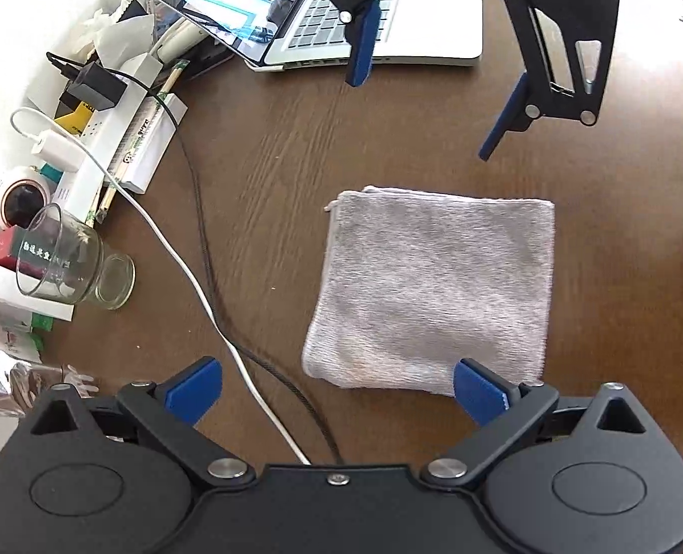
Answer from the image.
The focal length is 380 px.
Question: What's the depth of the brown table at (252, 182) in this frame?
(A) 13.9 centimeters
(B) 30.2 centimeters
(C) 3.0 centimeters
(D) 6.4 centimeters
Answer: (B)

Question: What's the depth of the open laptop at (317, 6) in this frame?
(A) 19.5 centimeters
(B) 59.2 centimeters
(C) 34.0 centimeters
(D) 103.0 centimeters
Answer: (C)

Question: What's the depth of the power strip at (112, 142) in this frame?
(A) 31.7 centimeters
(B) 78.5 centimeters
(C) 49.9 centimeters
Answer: (A)

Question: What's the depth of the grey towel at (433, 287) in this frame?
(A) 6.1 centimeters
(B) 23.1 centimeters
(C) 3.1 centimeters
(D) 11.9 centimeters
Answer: (B)

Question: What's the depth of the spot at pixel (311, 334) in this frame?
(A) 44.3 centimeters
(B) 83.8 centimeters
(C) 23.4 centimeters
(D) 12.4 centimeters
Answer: (C)

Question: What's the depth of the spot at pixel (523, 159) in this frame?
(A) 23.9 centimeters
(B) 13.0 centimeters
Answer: (A)

